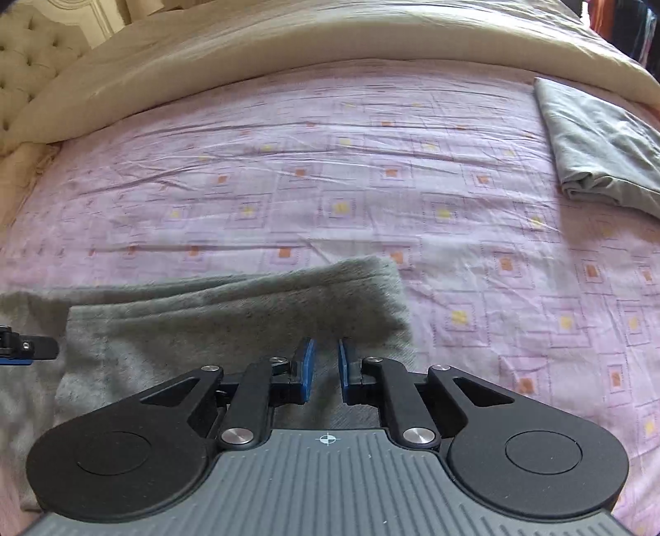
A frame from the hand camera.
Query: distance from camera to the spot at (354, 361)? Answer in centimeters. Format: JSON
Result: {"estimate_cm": 10.6}
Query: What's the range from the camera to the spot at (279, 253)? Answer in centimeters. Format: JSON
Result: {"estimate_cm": 22.4}
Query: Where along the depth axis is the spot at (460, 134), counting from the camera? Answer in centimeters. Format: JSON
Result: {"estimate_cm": 26.8}
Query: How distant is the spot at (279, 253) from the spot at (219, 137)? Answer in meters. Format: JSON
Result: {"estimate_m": 0.209}
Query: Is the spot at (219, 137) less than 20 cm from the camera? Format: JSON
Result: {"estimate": false}
